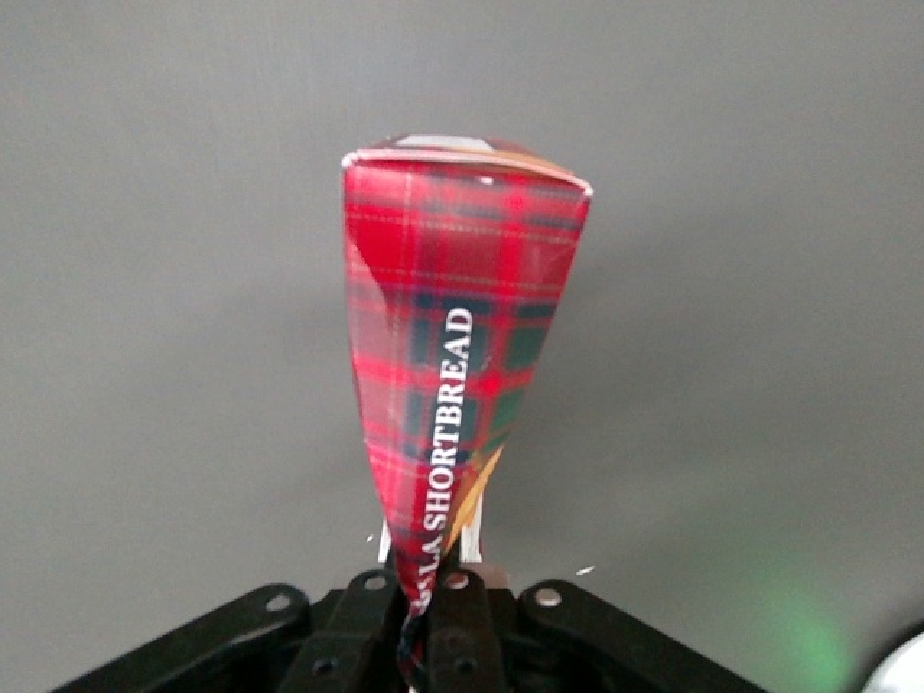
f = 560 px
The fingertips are 16 cm off the table.
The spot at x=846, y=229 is 0 cm above the table.
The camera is 30 cm above the table.
